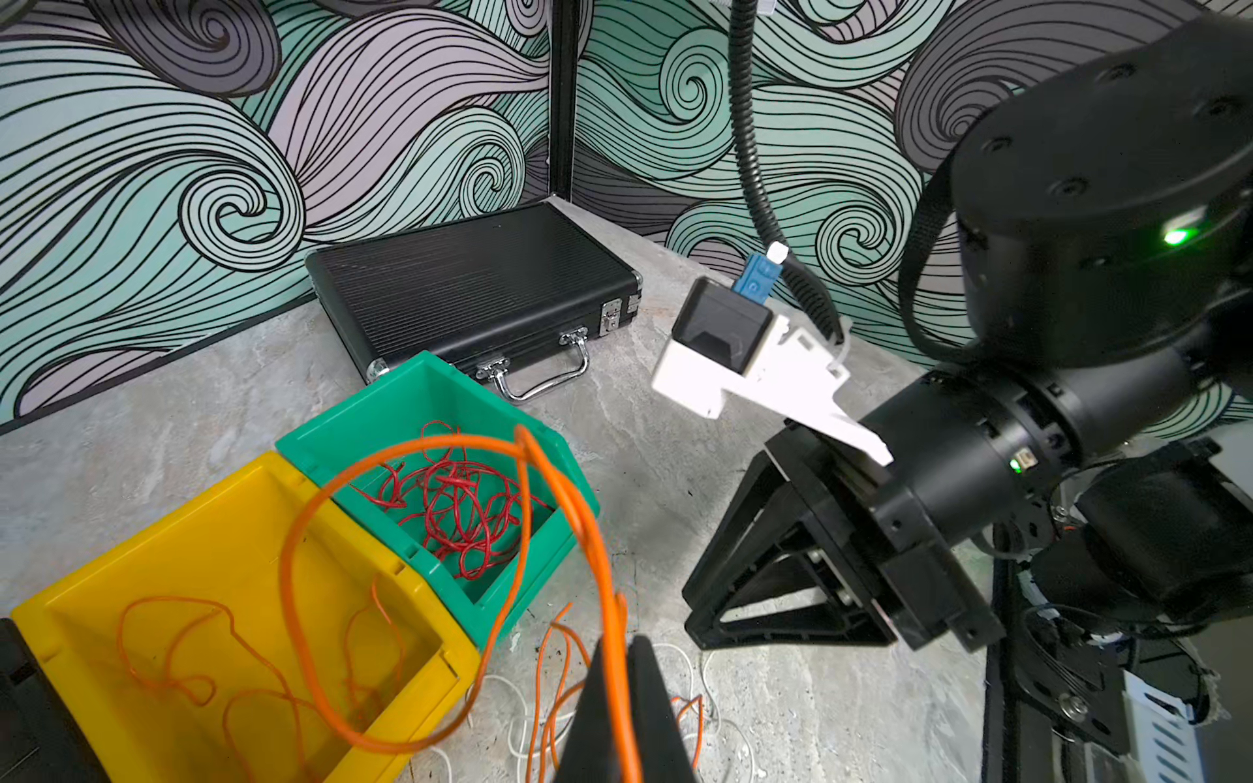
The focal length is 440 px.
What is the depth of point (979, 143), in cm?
13.2
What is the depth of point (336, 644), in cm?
28.0
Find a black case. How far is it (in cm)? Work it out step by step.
Location: (476, 289)
Edges: (335, 326), (626, 264)
Apparent size = √((626 − 335)² + (326 − 264)²) = 298 px
Actual size ≈ 29.7 cm
Distance from the camera = focal length × actual size ÷ apparent size = 440 × 29.7 ÷ 298 = 43.9 cm
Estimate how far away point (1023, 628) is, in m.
0.335
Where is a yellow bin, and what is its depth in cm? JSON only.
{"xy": [206, 552], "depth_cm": 26.3}
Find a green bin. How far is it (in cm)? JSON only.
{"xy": [424, 393], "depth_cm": 36.1}
